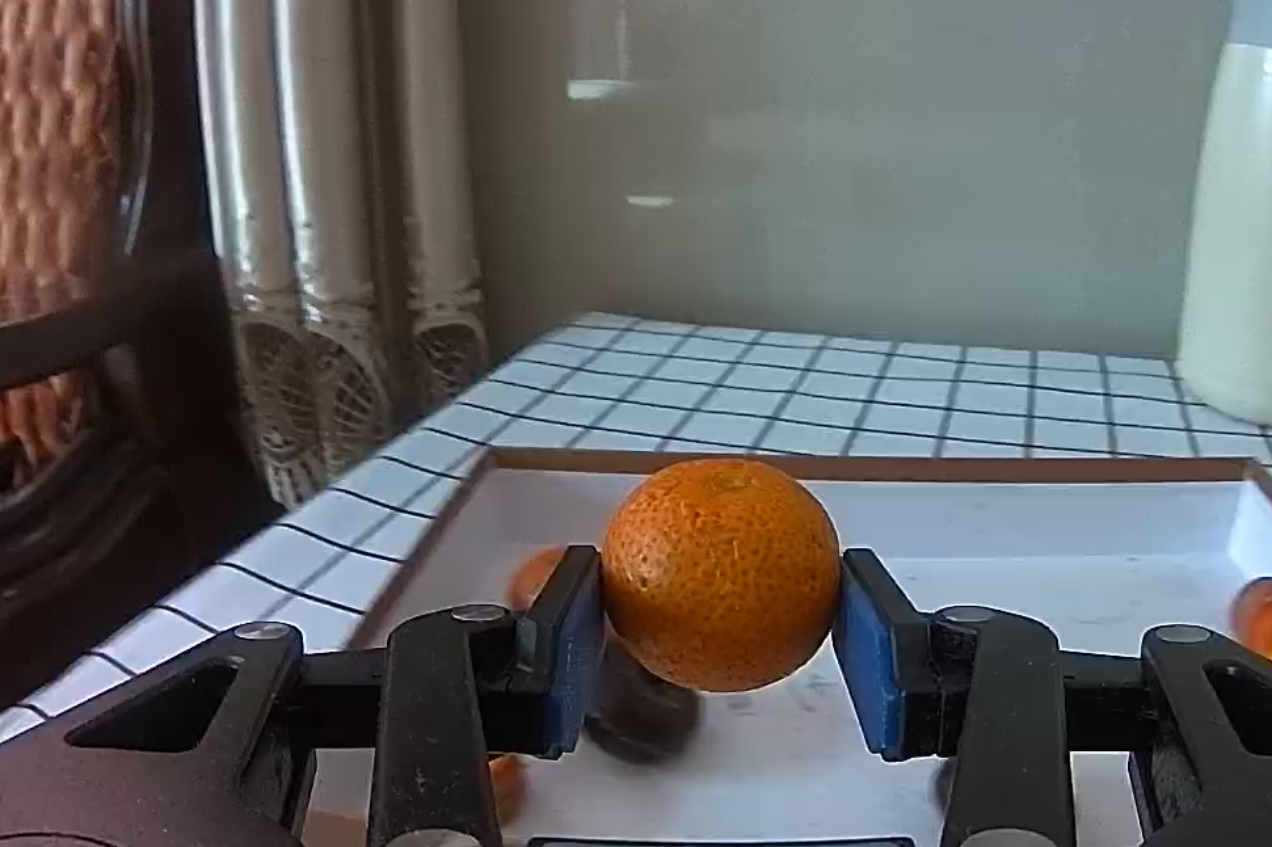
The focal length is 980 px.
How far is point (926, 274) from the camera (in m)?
0.677
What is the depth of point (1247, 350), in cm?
49.8
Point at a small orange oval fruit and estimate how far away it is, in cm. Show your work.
Location: (719, 580)
Endpoints: (720, 459), (720, 691)
Apparent size = 691 − 459 = 232 px
Actual size ≈ 3.4 cm
Distance = focal length × actual size ÷ apparent size = 980 × 3.4 ÷ 232 = 14.4 cm
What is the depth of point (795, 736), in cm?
29.6
